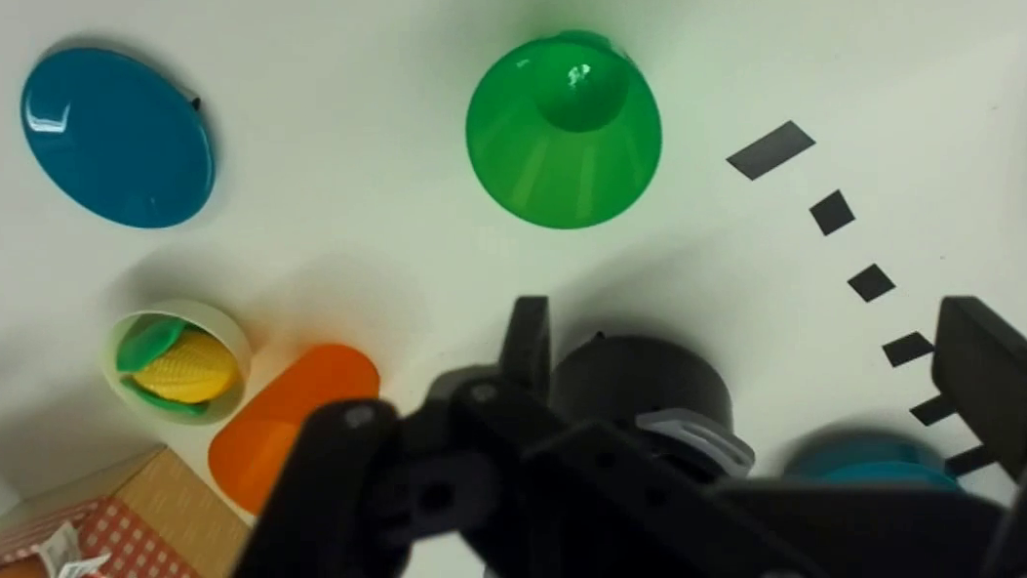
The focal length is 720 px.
Would someone who claims the blue disc located at (120, 138) lies left of the image centre be mistaken?
No

Is the blue disc located at (120, 138) less or more of a hazard to an arm working on the right side of the view than to one on the left?
Less

